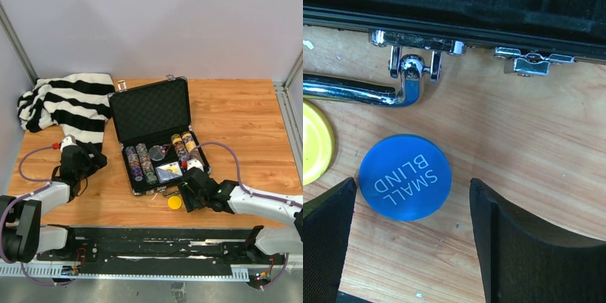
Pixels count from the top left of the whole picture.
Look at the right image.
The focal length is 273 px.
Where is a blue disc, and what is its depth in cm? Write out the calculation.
Position in the image: (405, 177)
Edge pixels: (358, 177), (451, 177)
Size in pixels = 451 - 358 = 93 px
Actual size ≈ 4.9 cm
Distance = focal length · actual size / size in pixels = 273 · 4.9 / 93 = 14.4 cm
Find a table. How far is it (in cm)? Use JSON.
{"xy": [569, 126], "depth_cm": 14.4}
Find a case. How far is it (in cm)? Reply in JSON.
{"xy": [538, 25], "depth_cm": 9.0}
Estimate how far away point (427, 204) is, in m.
0.15
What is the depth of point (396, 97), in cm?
12.8
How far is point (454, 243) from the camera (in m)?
0.17
